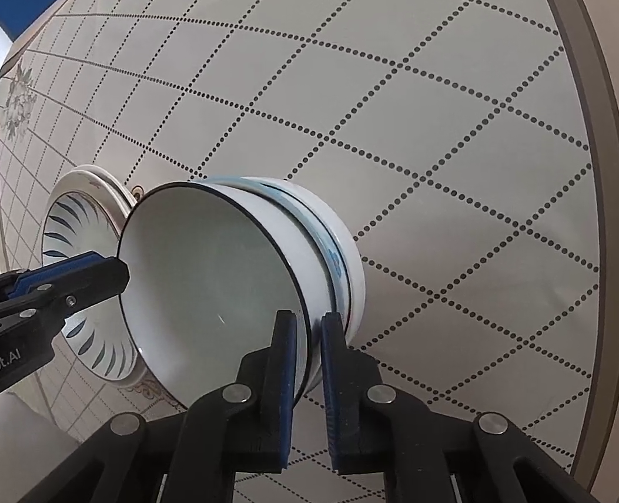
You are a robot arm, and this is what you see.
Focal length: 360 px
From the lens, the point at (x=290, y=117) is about 22.0 cm away.
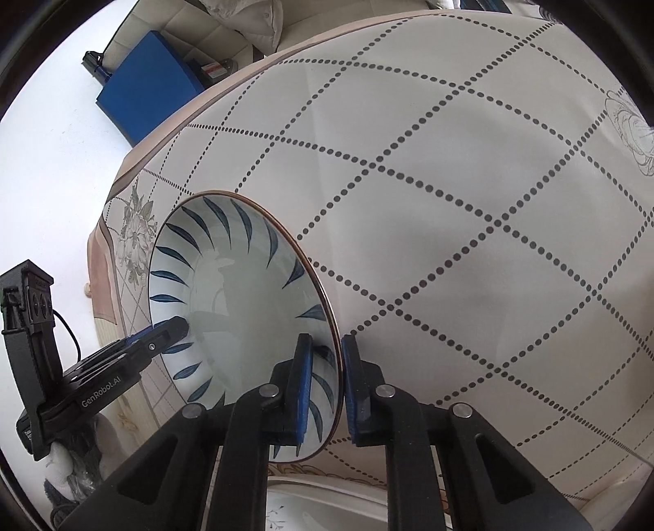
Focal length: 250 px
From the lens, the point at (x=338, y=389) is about 10.1 cm away.
